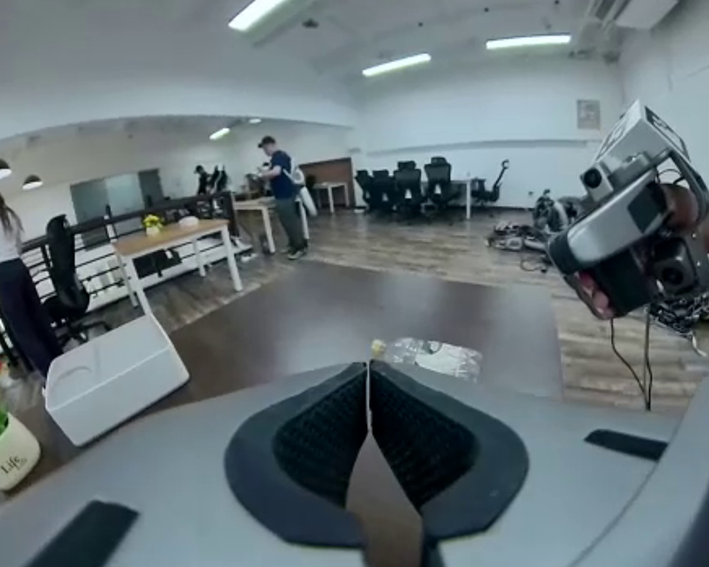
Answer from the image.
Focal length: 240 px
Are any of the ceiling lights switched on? Yes, several ceiling lights are lit.
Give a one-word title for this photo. Workspace
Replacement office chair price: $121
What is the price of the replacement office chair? $121
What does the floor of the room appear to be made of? Wood or wood-look planks
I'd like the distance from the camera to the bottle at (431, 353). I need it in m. 0.37 metres
